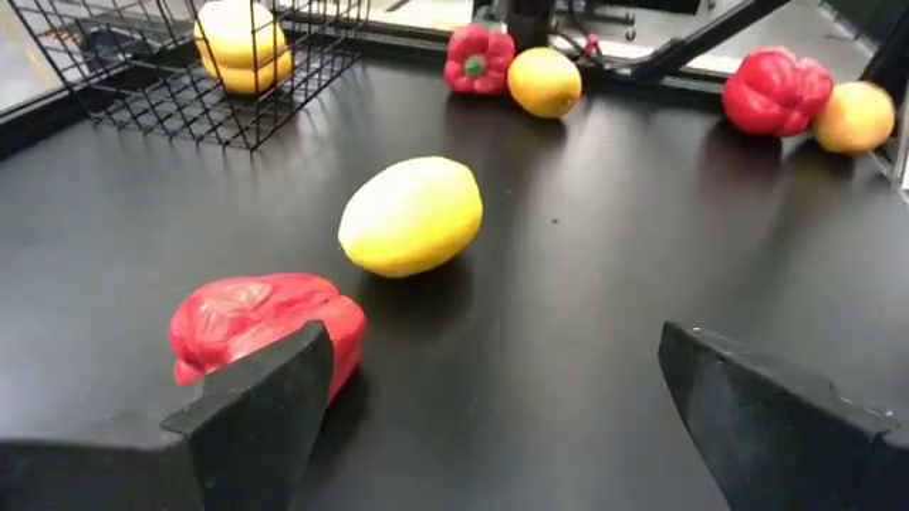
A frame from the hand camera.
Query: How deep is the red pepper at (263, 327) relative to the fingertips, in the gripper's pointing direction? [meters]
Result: 0.063 m
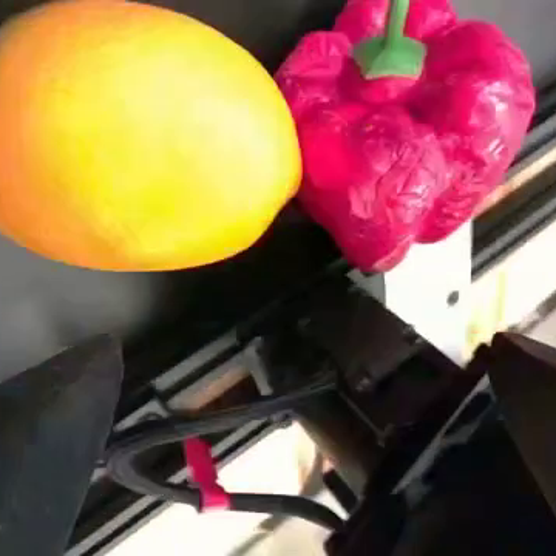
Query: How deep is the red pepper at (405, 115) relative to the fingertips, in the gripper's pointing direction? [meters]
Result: 0.053 m
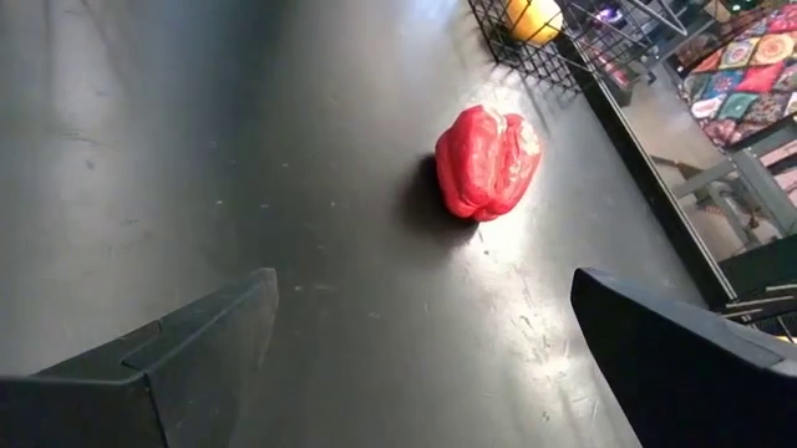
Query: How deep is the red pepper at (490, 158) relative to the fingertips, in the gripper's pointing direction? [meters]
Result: 0.170 m
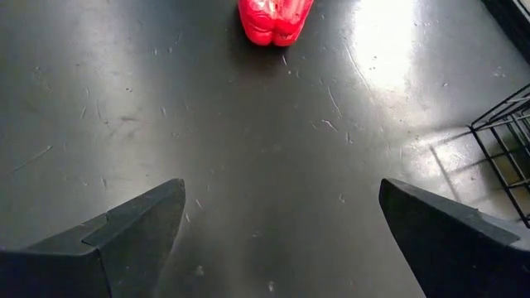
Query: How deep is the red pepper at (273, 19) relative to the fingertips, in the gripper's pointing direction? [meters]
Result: 0.122 m
